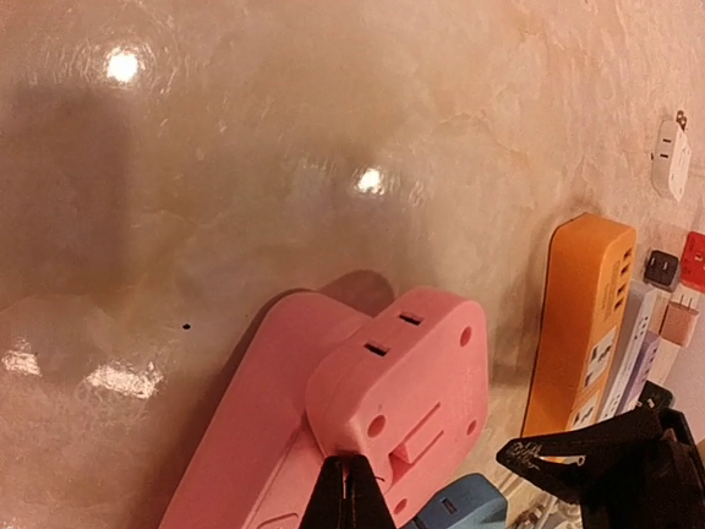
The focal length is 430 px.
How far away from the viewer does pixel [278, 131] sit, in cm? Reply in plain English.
In camera coordinates, pixel [278, 131] has a depth of 11.2 cm.

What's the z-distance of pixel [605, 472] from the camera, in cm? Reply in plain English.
In this image, the depth of pixel [605, 472] is roughly 16.9 cm.

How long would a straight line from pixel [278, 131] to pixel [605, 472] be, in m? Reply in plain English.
Pixel [278, 131] and pixel [605, 472] sit about 0.206 m from each other.

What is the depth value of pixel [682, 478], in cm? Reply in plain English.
Relative to the camera, pixel [682, 478] sits at a depth of 12.8 cm.

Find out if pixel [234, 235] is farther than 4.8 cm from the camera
yes

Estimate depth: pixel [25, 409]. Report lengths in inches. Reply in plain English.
The estimated depth of pixel [25, 409] from the camera is 3.6 in.

